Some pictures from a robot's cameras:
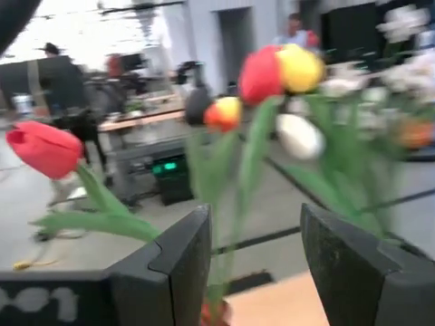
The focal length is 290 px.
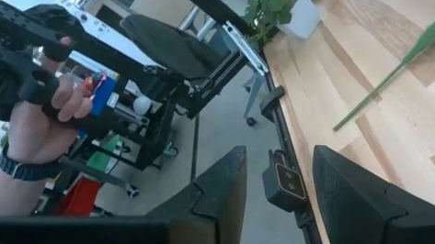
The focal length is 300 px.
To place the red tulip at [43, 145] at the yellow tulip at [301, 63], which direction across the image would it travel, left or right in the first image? Right
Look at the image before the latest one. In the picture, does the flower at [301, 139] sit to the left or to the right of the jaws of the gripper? Right
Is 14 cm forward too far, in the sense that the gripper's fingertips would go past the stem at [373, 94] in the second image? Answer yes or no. No
